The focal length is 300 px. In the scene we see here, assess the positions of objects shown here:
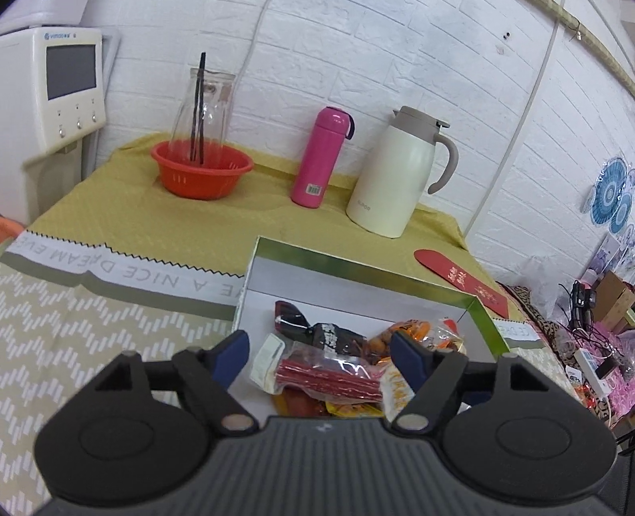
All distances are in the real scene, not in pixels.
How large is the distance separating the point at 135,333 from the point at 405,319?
0.297m

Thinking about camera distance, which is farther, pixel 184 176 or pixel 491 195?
pixel 491 195

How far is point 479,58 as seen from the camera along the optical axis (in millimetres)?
497

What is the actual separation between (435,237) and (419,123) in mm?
305

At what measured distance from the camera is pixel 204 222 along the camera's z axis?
0.401 m

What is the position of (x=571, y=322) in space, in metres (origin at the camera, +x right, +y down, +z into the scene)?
(0.910, 0.227, 0.760)

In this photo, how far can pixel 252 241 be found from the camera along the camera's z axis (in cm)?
40.4

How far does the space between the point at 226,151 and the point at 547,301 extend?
985 mm

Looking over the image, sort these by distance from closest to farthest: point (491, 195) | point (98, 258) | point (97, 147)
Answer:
point (98, 258), point (97, 147), point (491, 195)

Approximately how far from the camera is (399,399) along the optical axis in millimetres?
189

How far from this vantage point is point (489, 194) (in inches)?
27.50

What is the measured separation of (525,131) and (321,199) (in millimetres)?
587

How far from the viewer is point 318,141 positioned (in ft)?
1.708

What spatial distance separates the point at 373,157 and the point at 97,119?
0.568 meters

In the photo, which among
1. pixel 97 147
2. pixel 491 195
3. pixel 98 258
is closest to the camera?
pixel 98 258

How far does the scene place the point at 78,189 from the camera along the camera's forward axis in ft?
1.166

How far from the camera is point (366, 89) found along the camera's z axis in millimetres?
536

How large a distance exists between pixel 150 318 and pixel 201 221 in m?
0.194

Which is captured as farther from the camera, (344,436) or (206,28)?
(206,28)

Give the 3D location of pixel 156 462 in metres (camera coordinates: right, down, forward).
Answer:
(-0.032, 0.039, 0.041)

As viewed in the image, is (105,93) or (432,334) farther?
(105,93)

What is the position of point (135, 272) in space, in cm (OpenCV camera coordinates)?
(-19.4, 1.5, 27.6)

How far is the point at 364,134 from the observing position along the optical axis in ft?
1.937
